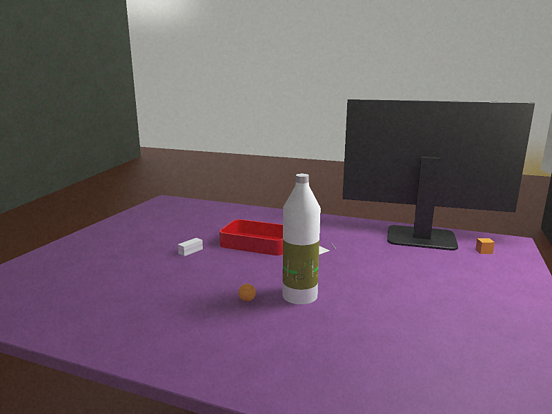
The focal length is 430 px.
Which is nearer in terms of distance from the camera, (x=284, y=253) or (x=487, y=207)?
(x=284, y=253)

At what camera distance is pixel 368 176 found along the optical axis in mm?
1433

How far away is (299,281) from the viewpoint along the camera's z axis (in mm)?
1021

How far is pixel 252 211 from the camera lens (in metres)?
1.73

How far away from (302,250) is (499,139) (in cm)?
74.8

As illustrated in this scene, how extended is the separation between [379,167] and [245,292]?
25.94 inches

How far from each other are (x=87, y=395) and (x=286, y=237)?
1.17 metres

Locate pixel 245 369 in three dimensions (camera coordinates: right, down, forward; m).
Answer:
(-0.057, 0.308, 0.813)

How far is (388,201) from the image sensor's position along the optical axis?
1441 millimetres

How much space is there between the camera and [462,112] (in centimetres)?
130.0

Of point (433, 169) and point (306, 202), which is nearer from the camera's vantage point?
point (306, 202)

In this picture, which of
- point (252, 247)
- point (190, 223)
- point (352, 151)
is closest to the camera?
point (252, 247)

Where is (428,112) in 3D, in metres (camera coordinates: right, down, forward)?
(0.473, -0.292, 1.326)

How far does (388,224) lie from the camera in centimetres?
158.1

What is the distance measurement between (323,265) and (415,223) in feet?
1.25

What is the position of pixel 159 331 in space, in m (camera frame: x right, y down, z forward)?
(-0.253, 0.271, 0.931)

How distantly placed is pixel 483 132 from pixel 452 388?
2.730 feet

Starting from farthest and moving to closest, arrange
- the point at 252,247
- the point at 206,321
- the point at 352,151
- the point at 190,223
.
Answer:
the point at 190,223, the point at 352,151, the point at 252,247, the point at 206,321

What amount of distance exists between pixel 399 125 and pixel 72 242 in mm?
1131

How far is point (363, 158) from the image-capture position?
142.1cm

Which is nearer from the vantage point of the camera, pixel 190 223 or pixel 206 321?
pixel 206 321

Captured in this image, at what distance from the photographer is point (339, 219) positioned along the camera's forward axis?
1.64 metres

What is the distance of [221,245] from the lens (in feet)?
4.52
